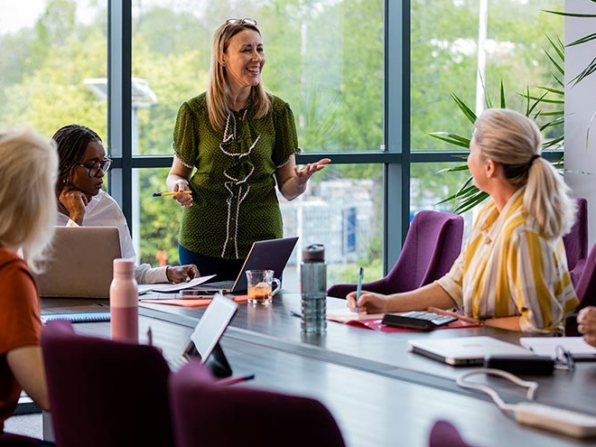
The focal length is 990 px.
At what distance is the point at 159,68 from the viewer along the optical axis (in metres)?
5.60

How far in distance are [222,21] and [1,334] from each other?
3866mm

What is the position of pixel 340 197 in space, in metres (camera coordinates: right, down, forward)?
(0.27, -0.16, 6.24)

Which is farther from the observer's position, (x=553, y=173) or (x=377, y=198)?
(x=377, y=198)

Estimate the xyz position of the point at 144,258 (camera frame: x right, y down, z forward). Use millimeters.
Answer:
(-885, 203, 5703)

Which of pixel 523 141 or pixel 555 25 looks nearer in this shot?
pixel 523 141

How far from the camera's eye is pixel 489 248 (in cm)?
320

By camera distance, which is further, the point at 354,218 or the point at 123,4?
the point at 354,218

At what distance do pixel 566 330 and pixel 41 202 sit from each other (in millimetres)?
1721

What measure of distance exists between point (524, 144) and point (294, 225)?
3.12 m

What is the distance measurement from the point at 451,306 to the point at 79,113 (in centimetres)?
277

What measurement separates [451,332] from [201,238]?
6.03ft

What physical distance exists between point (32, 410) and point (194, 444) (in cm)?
382

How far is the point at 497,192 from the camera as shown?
3.22 metres

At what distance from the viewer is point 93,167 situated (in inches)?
150

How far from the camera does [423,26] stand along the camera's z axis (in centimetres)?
633

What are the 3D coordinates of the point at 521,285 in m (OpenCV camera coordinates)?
(0.66, 0.19, 2.97)

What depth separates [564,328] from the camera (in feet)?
10.1

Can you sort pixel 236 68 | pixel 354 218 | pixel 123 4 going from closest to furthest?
pixel 236 68
pixel 123 4
pixel 354 218

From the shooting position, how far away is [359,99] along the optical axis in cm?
624

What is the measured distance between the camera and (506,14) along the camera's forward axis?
6.57m

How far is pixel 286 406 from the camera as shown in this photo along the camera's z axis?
55.4 inches

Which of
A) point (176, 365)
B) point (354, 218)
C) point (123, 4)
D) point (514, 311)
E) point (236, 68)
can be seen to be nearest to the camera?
point (176, 365)
